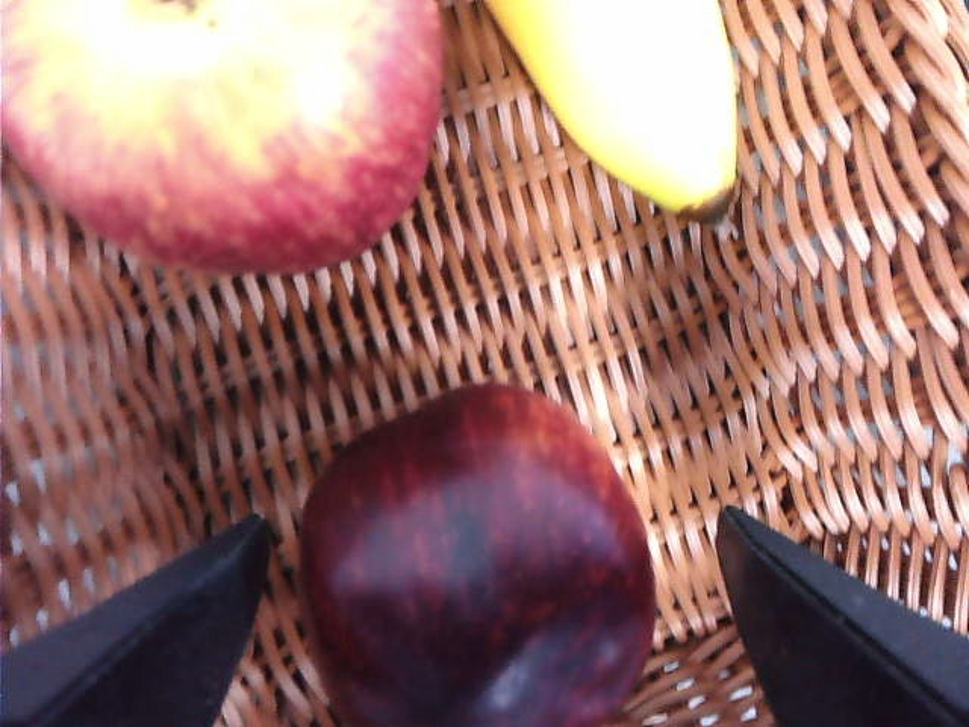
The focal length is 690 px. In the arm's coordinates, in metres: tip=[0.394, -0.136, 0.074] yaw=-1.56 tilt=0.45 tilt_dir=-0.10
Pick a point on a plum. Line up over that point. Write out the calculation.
Plum: at (477, 559)
Where the gripper would land: (501, 529)
Offset right in the picture: about -0.005 m
Offset up in the picture: about 0.000 m
Picture right, in the arm's axes = (cos(yaw), sin(yaw)) = (cos(-1.56), sin(-1.56)) = (0.011, -1.000)
Picture up, in the arm's axes = (-sin(yaw), cos(yaw)) = (1.000, 0.011)
Move = offset right * picture right + offset up * picture up = -0.005 * (0.011, -1.000) + 0.000 * (1.000, 0.011) = (0.000, 0.005) m
New position = tip + move = (0.394, -0.136) + (0.000, 0.005) = (0.394, -0.131) m
Length of the move = sqrt(0.000^2 + 0.005^2) = 0.005 m
Already lined up (within 0.02 m)? 0.005 < 0.02, so yes
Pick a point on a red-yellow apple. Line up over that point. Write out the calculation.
Red-yellow apple: at (214, 127)
Where the gripper would land: (501, 529)
Offset right in the picture: about -0.040 m
Offset up in the picture: about 0.058 m
Picture right, in the arm's axes = (cos(yaw), sin(yaw)) = (cos(-1.56), sin(-1.56)) = (0.011, -1.000)
Picture up, in the arm's axes = (-sin(yaw), cos(yaw)) = (1.000, 0.011)
Move = offset right * picture right + offset up * picture up = -0.040 * (0.011, -1.000) + 0.058 * (1.000, 0.011) = (0.058, 0.041) m
New position = tip + move = (0.394, -0.136) + (0.058, 0.041) = (0.452, -0.095) m
Length of the move = sqrt(0.058^2 + 0.041^2) = 0.071 m
Already lined up (within 0.02 m)? 0.071 >= 0.02, so no
